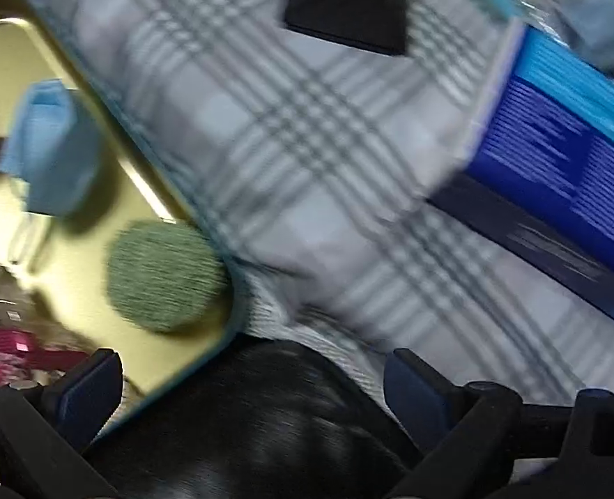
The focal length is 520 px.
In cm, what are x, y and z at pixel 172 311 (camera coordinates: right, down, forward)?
(-6.6, 3.1, 25.0)

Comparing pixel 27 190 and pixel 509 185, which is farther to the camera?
pixel 27 190

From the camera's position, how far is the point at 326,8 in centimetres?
24.9

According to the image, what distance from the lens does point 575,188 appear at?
0.206m

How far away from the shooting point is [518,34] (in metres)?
0.220

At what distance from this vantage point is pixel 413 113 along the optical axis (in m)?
0.265

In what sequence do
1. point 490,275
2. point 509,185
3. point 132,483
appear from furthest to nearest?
point 490,275 > point 132,483 > point 509,185

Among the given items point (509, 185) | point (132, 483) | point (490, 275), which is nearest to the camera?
point (509, 185)

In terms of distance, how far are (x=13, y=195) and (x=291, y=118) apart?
17.4 centimetres

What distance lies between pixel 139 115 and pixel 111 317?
0.383 feet

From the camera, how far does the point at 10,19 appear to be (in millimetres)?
304

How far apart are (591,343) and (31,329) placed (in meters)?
0.297

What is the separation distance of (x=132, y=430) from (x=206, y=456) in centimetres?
4.1

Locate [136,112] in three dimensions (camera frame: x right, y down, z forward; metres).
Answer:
(-0.098, -0.079, 0.283)

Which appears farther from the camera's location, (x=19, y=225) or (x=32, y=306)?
(x=19, y=225)

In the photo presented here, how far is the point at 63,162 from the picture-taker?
0.808ft

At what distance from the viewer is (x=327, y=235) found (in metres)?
0.248

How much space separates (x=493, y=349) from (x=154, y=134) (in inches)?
8.51

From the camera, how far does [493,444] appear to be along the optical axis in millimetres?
77

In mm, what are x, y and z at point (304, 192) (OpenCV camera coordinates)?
(-1, -28, 253)

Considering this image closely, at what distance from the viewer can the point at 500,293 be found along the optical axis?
0.836 ft
